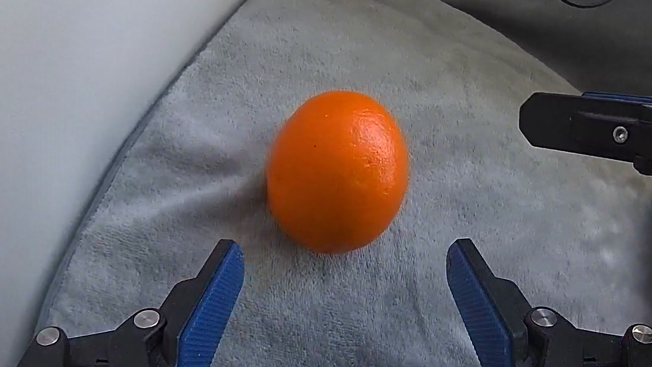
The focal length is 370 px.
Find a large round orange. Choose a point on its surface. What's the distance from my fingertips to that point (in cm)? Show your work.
Where the fingertips would meet: pixel (344, 243), depth ≈ 13.1 cm
Large round orange: pixel (337, 168), depth ≈ 14.0 cm
Forward = object depth − fingertip depth = 14.0 − 13.1 = 0.9 cm
Right of the fingertips ≈ -0.3 cm
Down from the fingertips ≈ -2.7 cm
Distance = √(forward² + right² + down²) = √(0.9² + (-0.3)² + (-2.7)²) = 2.9 cm
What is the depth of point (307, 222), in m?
0.14
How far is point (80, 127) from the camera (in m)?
0.13
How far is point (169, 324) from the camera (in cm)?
7.2
